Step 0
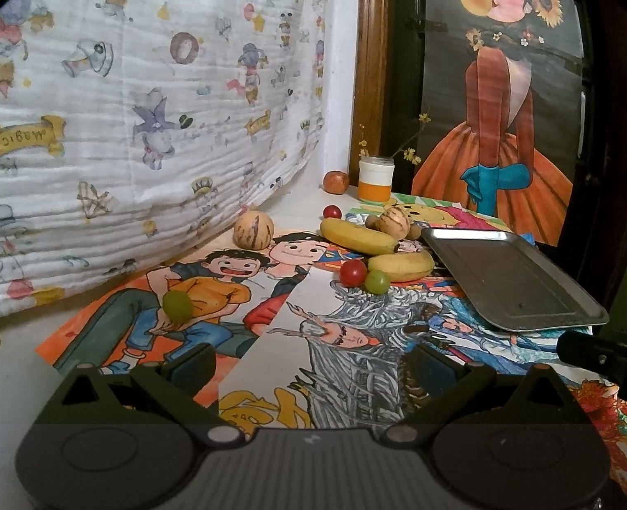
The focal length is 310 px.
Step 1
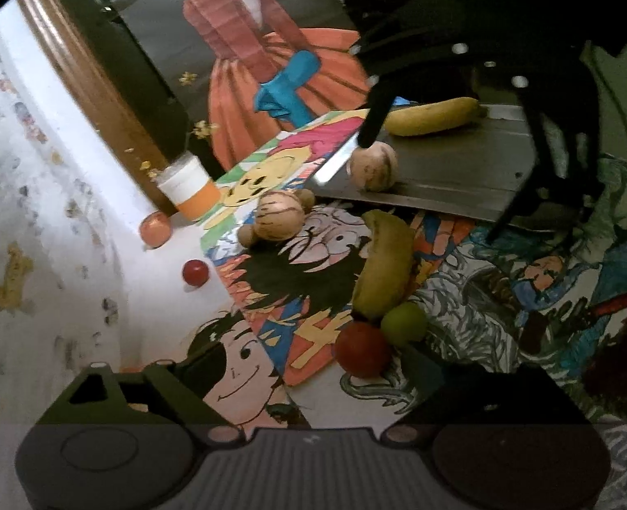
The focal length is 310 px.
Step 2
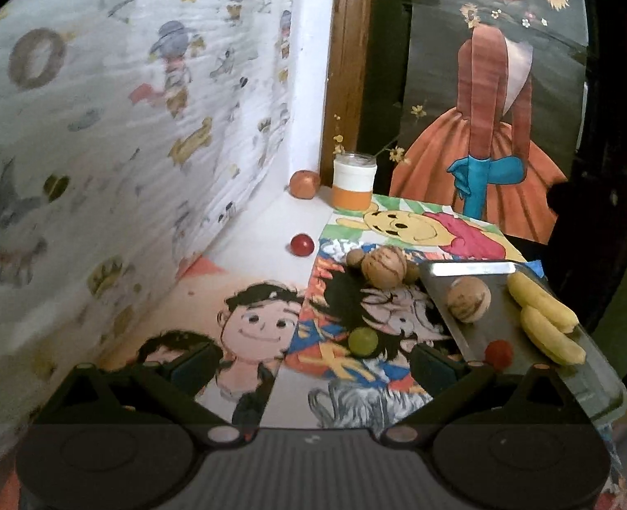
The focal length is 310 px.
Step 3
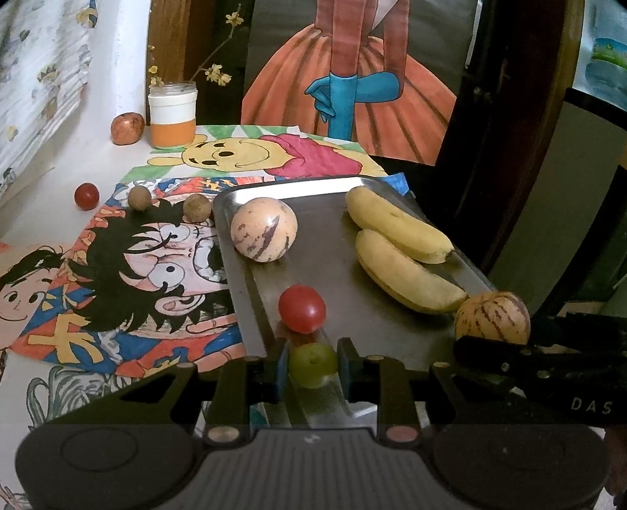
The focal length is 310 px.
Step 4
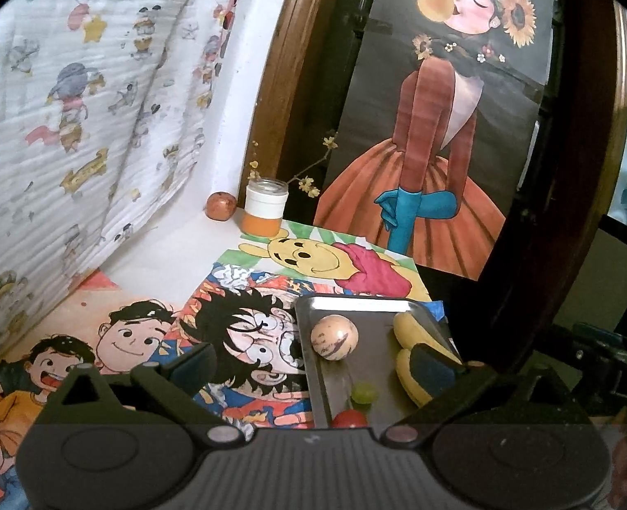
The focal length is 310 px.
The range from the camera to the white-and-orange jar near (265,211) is 57.5cm.
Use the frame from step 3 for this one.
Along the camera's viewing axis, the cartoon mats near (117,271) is 20.9cm out.
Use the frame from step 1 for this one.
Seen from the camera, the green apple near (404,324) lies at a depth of 15.2cm.
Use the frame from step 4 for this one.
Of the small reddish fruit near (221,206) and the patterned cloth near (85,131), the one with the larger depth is the small reddish fruit.
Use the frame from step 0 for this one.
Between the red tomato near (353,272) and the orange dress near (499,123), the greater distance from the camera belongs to the orange dress.
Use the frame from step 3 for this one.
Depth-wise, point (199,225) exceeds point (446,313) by 5.8cm.
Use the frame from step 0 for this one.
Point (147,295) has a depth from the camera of 25.1cm.
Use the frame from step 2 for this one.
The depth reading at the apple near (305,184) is 60.5cm.
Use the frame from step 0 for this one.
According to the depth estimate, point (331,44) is 67.2cm from the camera.
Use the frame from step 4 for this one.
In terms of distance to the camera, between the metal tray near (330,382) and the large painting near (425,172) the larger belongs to the large painting.
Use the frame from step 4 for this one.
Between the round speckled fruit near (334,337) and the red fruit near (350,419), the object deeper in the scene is the round speckled fruit.
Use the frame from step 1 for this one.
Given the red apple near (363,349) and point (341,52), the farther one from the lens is point (341,52).
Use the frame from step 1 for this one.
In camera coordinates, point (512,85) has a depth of 12.0cm.
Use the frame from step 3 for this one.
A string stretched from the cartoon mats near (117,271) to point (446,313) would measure 26.3cm.
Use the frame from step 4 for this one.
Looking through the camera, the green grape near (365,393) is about 27.7cm away.
